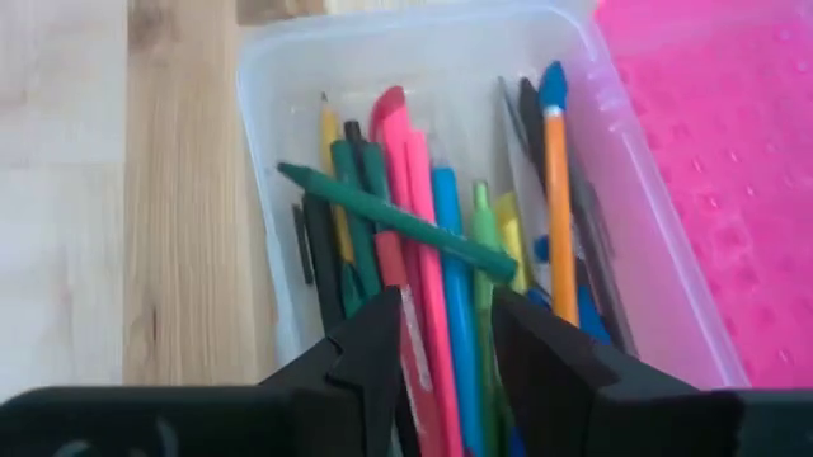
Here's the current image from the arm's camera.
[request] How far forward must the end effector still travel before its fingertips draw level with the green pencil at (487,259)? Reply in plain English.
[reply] Something like 2.9 centimeters.
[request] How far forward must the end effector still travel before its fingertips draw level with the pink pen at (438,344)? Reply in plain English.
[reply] Something like 1.7 centimeters.
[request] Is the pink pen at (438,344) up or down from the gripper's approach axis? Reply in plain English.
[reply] For pointing at the pink pen at (438,344), the required vertical shift in gripper coordinates is down.
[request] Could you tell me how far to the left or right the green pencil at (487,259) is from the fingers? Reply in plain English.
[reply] 1.6 centimeters to the right to line up with the green pencil at (487,259).
